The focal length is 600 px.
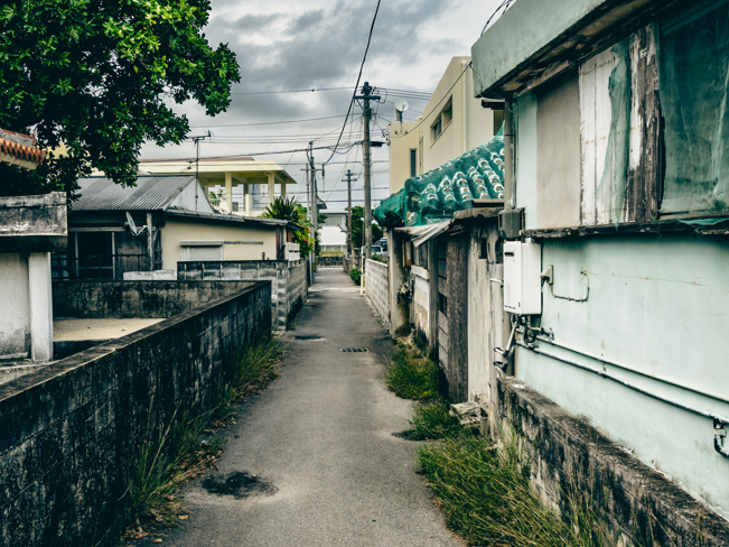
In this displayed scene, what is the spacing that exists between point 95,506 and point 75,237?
57.2 ft

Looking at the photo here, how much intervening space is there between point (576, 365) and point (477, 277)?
215 centimetres

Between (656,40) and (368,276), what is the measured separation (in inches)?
768

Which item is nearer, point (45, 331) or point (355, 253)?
point (45, 331)

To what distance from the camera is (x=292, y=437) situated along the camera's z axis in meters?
6.54

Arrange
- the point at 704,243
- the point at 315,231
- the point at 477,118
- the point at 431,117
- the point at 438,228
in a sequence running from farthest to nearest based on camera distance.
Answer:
the point at 315,231 > the point at 431,117 > the point at 477,118 > the point at 438,228 > the point at 704,243

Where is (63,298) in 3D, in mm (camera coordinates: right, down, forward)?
(-6275, 529, 11954)

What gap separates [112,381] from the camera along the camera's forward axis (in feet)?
13.0

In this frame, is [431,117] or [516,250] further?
[431,117]

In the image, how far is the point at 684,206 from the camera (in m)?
3.25

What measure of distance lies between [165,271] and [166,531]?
45.8 ft

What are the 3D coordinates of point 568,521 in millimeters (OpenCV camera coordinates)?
(1265, 1556, 3788)

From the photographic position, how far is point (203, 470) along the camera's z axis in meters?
5.41

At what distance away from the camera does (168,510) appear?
14.6ft

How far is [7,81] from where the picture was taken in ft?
30.3

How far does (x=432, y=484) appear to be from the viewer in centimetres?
508

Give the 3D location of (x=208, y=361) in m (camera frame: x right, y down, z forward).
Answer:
(-1.87, 1.06, 6.99)

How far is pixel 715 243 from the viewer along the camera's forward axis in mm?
2975

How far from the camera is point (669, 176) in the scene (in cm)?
340

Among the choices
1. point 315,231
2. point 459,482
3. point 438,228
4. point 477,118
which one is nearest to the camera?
point 459,482

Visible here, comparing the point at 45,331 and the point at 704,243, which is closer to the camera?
the point at 704,243

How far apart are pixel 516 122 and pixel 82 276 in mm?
17227

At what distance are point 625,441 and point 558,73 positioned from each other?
105 inches
